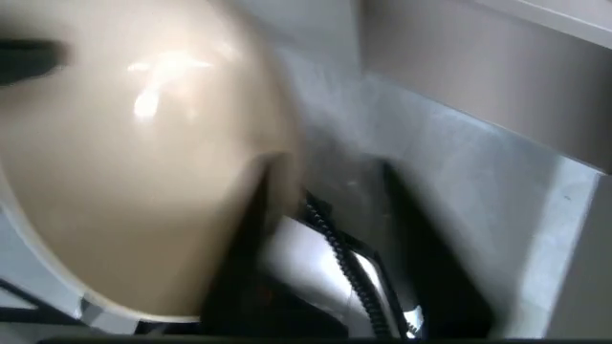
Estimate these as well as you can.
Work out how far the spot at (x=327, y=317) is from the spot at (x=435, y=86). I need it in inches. ~15.8 in
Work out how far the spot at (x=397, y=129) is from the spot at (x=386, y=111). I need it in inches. ~1.7 in
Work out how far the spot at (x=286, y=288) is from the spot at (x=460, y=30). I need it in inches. ~19.4 in
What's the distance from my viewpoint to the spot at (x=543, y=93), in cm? ~47.2 cm
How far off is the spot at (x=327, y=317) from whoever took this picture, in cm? ~42.5 cm
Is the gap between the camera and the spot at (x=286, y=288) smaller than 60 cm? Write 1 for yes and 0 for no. 1
